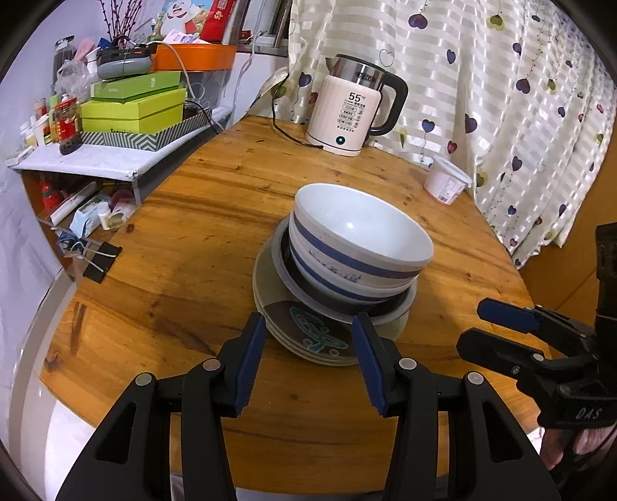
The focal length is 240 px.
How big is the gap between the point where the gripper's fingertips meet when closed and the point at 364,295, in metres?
0.043

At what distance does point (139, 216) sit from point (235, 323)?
192mm

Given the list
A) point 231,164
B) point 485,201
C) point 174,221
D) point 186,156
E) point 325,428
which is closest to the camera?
point 325,428

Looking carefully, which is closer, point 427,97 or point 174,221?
point 174,221

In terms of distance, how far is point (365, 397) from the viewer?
17.5 centimetres

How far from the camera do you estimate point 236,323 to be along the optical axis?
0.194m

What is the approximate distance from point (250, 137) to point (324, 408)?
516 millimetres

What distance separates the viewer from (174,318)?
18.0 centimetres

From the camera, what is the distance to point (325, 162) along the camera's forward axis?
0.459 m

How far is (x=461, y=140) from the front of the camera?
59.3cm

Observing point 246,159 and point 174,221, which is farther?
point 246,159

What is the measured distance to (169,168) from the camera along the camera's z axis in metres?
0.431

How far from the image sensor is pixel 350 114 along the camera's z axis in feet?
1.456

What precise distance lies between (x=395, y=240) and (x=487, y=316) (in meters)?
0.107

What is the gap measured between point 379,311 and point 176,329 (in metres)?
0.166

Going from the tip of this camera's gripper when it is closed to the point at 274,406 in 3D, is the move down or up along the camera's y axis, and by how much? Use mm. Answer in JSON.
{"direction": "down", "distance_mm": 79}

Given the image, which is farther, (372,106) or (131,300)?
(372,106)

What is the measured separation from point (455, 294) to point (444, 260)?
0.069 meters

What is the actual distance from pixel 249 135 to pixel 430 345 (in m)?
0.523

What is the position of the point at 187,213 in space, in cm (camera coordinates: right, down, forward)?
(-14.9, -5.6, 26.6)

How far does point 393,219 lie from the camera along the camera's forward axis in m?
0.204

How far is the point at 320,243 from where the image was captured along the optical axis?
13.9 centimetres

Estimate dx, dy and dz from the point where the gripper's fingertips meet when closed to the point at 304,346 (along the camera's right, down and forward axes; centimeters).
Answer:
(-0.1, 2.8, 3.0)

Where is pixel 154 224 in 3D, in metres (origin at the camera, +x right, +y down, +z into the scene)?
(-0.183, -0.041, 0.241)

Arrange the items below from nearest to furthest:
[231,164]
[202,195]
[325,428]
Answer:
1. [325,428]
2. [202,195]
3. [231,164]

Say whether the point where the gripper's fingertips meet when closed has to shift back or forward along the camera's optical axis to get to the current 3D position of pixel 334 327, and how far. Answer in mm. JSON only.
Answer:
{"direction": "forward", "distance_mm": 56}

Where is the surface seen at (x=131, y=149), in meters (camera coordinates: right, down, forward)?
(-0.356, -0.222, 0.345)
